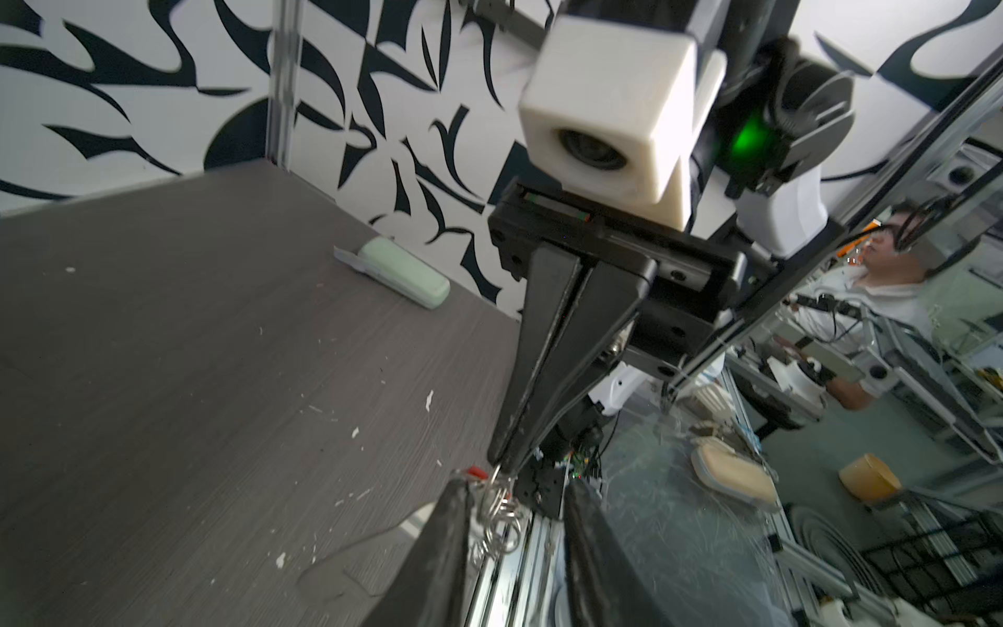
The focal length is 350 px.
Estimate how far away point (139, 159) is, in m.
0.568
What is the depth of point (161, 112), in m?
0.564
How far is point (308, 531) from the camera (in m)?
0.359
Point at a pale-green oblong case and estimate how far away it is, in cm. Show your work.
Position in the image: (405, 275)
Edge pixels: (360, 248), (448, 295)
Size in the image = √((448 - 360)² + (295 - 248)²) = 100 px
True size ≈ 17.8 cm
Depth = focal length × true size / size in the image = 350 × 17.8 / 100 = 62.3 cm
